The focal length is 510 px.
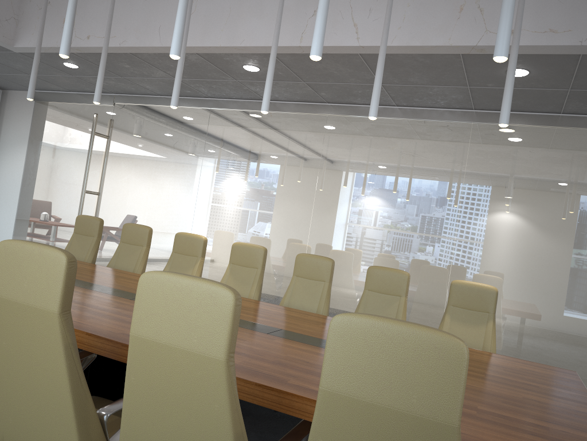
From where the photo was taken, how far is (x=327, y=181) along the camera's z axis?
7.27 meters

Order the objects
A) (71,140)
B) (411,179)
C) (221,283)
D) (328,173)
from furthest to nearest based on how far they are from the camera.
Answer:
(71,140)
(328,173)
(411,179)
(221,283)

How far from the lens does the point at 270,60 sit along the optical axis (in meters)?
4.55

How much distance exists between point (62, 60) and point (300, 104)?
11.3ft

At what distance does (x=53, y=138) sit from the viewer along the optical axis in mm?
9453

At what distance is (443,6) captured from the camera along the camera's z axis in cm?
464

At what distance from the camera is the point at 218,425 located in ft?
6.02

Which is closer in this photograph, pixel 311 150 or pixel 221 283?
pixel 221 283

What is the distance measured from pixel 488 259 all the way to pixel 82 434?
5.35 metres

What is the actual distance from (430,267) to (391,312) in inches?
73.9

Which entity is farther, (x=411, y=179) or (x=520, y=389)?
(x=411, y=179)

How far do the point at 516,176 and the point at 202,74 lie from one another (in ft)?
14.0

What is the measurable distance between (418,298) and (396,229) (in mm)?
945

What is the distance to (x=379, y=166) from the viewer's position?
275 inches

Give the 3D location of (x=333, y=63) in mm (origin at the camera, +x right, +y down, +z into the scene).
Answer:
(444, -1722, 5583)

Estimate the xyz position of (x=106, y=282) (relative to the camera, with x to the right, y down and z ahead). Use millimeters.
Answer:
(-1707, 567, 4636)

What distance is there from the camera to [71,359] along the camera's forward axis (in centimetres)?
216

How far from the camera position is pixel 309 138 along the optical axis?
7.43 meters

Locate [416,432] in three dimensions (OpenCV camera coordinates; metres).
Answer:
(0.37, 0.63, 1.52)

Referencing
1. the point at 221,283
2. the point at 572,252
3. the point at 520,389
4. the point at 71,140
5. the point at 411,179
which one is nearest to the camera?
the point at 221,283

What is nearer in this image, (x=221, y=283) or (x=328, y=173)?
(x=221, y=283)

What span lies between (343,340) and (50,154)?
9276 millimetres

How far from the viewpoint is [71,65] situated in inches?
288
